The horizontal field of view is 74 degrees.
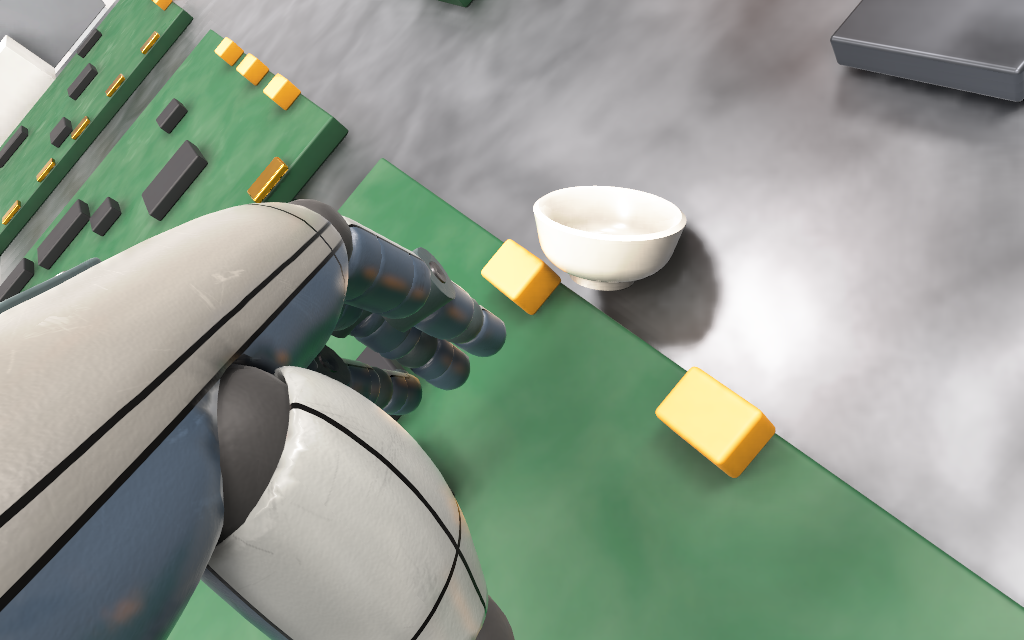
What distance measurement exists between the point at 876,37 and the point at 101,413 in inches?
10.89

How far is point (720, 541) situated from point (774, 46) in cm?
21.8

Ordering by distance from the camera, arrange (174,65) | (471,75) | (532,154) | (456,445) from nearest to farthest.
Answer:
(456,445)
(532,154)
(471,75)
(174,65)

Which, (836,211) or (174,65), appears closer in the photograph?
(836,211)

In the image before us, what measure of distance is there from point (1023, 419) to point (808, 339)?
0.206 feet

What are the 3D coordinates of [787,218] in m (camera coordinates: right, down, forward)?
(0.103, -0.038, 0.257)

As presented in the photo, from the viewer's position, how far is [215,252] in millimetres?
93

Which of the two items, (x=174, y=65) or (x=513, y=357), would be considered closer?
(x=513, y=357)

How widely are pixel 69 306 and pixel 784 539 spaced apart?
17.9cm

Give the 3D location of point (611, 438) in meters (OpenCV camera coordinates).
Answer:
(0.034, 0.041, 0.235)

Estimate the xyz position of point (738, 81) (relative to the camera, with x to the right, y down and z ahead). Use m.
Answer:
(0.101, -0.106, 0.304)

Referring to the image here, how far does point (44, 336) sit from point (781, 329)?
220 millimetres

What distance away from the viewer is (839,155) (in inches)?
10.09

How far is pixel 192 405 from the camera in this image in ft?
0.236

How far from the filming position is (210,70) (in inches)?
28.71

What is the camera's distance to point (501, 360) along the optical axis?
0.283 m

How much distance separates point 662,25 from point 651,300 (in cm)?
16.5

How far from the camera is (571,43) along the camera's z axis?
1.290 ft

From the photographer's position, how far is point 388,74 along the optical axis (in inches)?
20.25

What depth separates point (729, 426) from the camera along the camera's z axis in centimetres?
19.6

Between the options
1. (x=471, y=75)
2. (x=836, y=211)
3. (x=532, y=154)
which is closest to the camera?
(x=836, y=211)

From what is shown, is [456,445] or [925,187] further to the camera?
[456,445]

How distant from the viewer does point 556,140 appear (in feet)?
1.179
